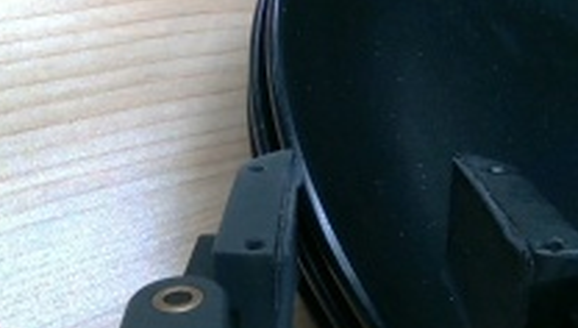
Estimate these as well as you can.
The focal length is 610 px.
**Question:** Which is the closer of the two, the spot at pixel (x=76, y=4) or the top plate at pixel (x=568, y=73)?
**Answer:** It looks like the spot at pixel (x=76, y=4) is nearer.

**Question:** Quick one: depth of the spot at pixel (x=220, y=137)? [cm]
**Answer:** I'd say 16.8 cm.

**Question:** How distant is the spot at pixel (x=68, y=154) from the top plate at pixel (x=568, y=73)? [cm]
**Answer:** Around 16.8 cm, point to point.

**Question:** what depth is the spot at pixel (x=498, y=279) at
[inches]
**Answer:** Around 3.1 in.

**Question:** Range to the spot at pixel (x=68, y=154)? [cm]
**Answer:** Roughly 14.9 cm.

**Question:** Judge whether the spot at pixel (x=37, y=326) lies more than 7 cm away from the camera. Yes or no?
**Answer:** Yes

